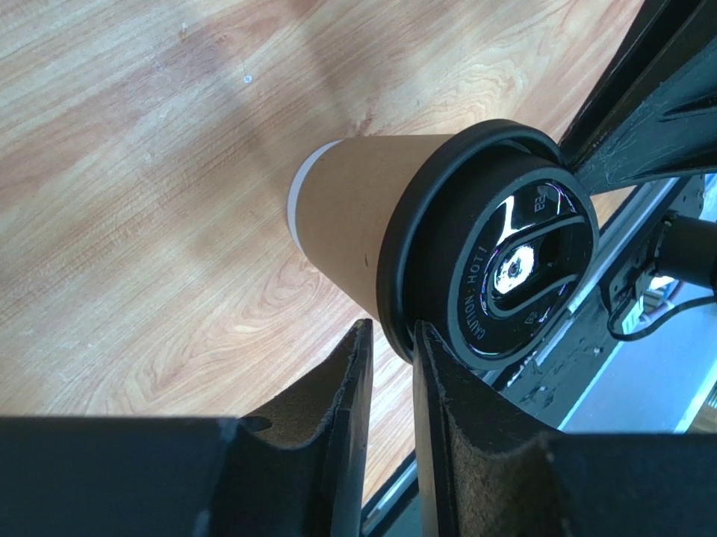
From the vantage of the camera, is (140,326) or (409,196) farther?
(140,326)

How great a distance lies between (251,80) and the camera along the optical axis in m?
0.191

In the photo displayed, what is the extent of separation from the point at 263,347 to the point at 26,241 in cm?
10.2

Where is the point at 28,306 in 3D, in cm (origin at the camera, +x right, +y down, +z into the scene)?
(-10.9, 1.3, 16.9)

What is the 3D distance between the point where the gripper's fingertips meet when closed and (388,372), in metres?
0.145

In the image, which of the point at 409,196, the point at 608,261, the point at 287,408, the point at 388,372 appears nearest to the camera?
the point at 287,408

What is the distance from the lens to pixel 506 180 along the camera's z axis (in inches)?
5.34

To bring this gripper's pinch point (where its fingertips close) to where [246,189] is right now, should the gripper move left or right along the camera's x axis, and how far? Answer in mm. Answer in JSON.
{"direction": "left", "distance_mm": 56}

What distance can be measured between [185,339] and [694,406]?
0.911 m

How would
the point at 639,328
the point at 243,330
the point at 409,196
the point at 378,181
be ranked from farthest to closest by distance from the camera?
the point at 639,328 > the point at 243,330 > the point at 378,181 > the point at 409,196

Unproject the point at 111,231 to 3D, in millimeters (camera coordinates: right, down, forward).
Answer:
(-87, -13, 177)

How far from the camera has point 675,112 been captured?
13.8 centimetres

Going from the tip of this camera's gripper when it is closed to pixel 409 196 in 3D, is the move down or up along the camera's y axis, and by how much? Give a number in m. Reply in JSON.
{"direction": "up", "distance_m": 0.041}

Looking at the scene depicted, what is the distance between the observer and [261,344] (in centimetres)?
22.9

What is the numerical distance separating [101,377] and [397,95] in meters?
0.177

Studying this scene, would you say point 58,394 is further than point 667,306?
No

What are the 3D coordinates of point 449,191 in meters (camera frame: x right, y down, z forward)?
(0.027, -0.023, 0.141)

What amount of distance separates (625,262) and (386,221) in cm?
36.6

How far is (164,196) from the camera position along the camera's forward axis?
0.184 m

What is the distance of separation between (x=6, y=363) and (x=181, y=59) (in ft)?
0.391

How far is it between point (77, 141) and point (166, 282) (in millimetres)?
58

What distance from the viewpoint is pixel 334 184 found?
18.6 cm

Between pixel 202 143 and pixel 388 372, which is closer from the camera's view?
pixel 202 143

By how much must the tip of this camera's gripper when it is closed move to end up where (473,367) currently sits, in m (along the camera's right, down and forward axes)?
(0.025, 0.010, 0.000)

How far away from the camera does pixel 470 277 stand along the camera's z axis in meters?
0.140

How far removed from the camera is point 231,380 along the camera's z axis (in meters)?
0.225

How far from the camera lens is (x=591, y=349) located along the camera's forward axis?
1.458 feet
